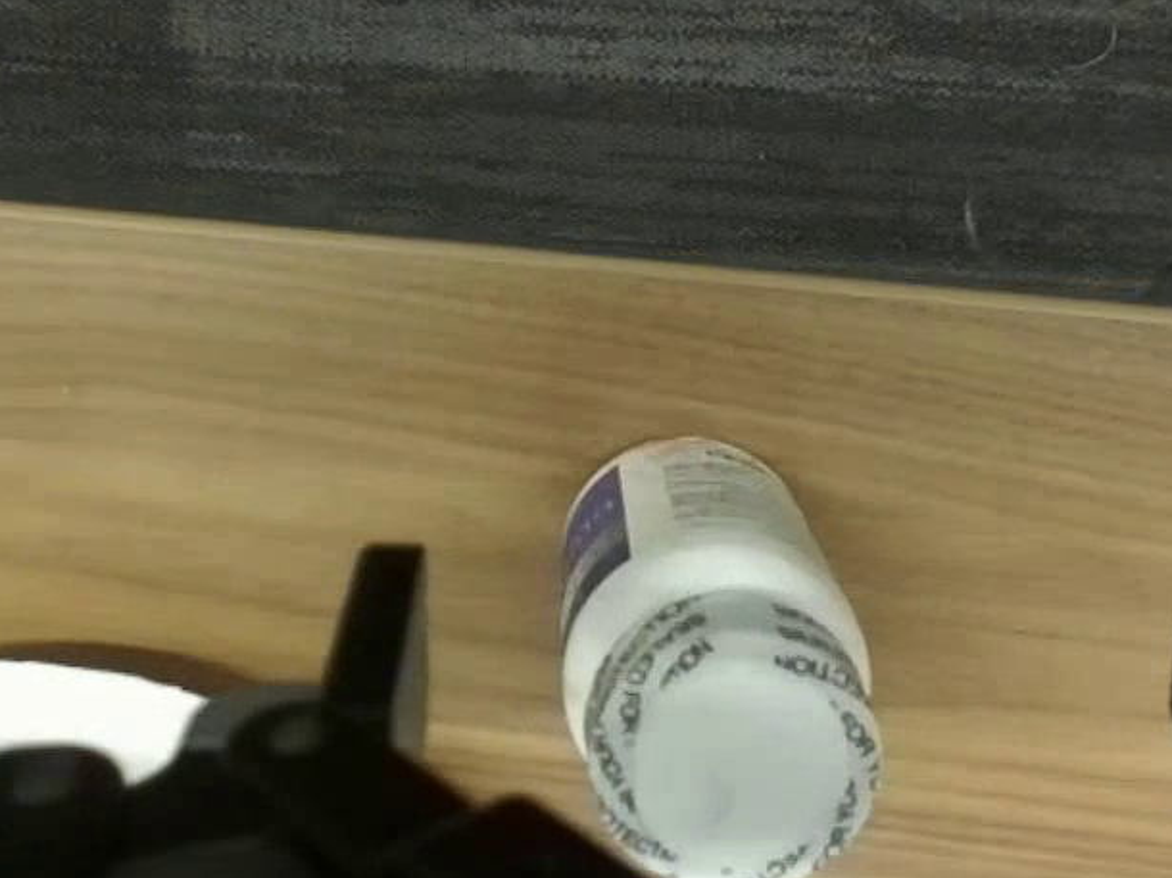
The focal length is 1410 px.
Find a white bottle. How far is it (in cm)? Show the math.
Pixel: (732, 750)
Opposite edges: (562, 687), (865, 646)
Size in the image = sqrt((865 - 562)^2 + (687 - 646)^2) = 306 px
Real size: about 4.4 cm
Depth = focal length * real size / size in the image = 1410 * 4.4 / 306 = 20.3 cm
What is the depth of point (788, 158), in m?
1.419
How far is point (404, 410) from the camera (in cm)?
26.5
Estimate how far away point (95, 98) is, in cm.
140.8
